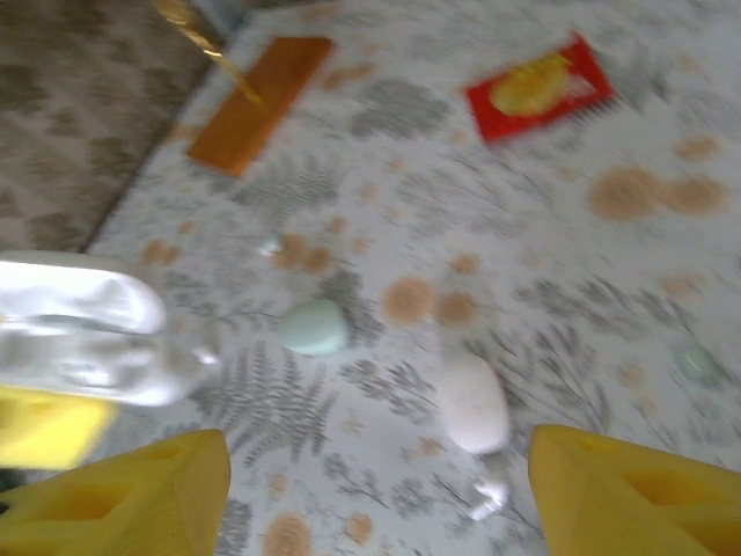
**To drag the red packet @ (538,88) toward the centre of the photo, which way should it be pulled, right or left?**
Left

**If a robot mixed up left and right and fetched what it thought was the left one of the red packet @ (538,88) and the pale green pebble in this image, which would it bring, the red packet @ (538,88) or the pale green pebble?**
The red packet

